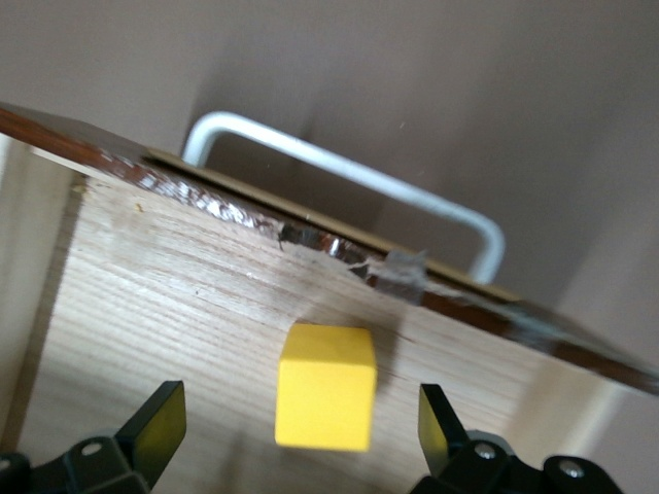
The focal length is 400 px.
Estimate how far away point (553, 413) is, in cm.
22.6
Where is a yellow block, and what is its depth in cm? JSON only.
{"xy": [327, 371], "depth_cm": 19.3}
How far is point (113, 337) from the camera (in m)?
0.252
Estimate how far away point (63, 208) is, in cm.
23.5
